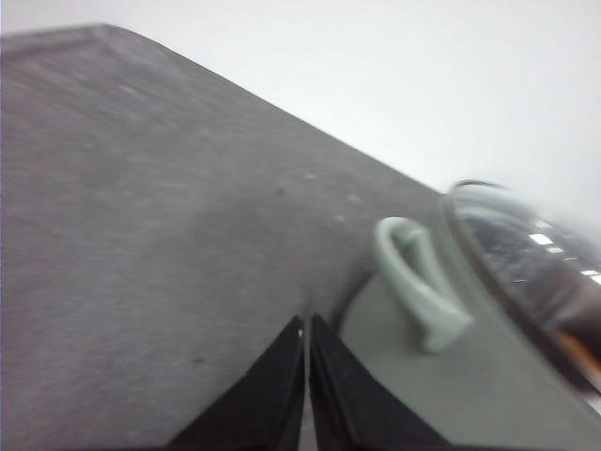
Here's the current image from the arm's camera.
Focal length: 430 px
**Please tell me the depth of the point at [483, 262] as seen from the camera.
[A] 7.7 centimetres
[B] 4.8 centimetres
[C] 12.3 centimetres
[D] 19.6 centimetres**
D

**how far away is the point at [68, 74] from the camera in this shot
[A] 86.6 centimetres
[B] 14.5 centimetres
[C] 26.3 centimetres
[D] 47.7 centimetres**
D

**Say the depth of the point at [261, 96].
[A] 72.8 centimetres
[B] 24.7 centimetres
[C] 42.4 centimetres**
A

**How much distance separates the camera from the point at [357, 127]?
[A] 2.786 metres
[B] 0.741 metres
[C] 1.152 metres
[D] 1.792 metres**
B

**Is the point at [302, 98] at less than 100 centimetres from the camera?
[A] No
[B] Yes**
B

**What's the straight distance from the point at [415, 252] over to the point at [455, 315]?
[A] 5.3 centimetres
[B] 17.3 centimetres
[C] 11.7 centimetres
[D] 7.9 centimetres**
A

